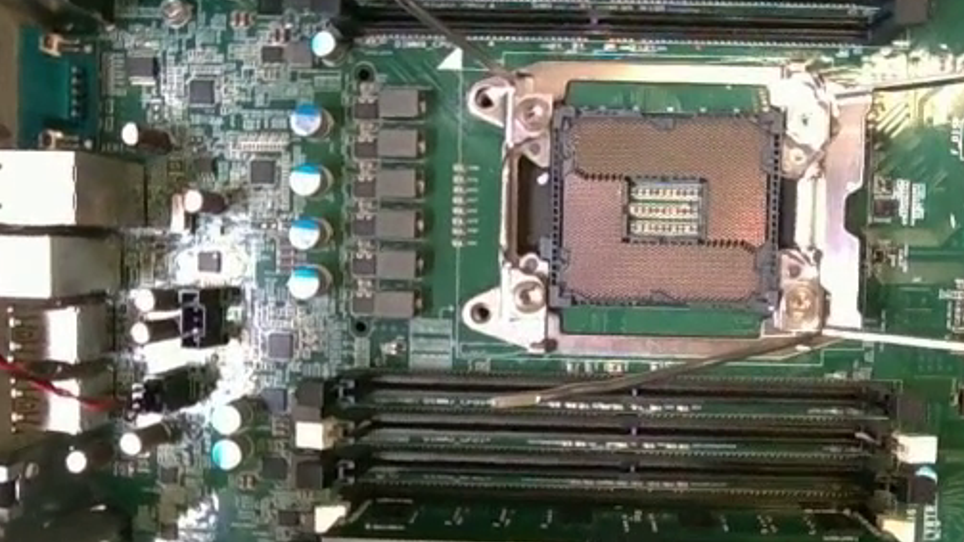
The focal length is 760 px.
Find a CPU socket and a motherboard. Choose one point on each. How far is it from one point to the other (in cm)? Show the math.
CPU socket: pixel (633, 207), depth ≈ 19.6 cm
Motherboard: pixel (825, 131), depth ≈ 19.1 cm
Gap in the image plane ≈ 5.2 cm
Depth gap = 19.6 − 19.1 = 0.5 cm
Straight-line distance = √(gap in the image plane² + depth gap²) = √(5.2² + 0.5²) = 5.2 cm
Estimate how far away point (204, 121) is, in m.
0.198
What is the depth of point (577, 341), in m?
0.198
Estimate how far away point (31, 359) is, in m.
0.186
